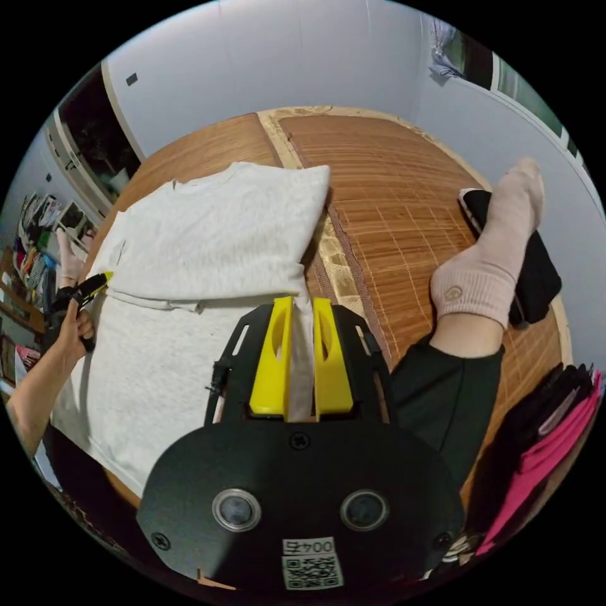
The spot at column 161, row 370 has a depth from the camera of 217 millimeters.
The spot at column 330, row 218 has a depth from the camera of 290 millimeters.
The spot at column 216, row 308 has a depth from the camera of 245 millimeters.
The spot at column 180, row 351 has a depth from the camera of 226 millimeters.
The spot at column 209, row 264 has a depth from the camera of 253 millimeters.
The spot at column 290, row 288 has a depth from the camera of 211 millimeters.
